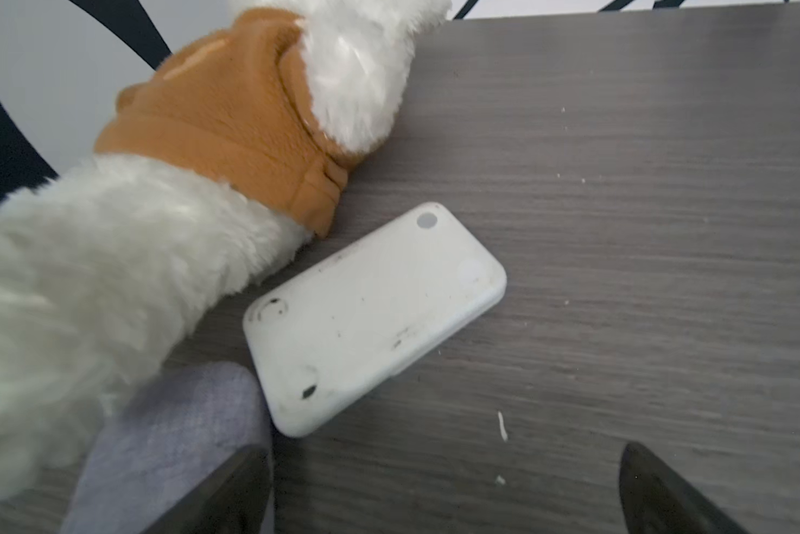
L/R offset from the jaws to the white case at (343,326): 1.5 inches to the left
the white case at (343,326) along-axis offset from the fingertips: 2.5 inches
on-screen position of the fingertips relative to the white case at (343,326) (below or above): below
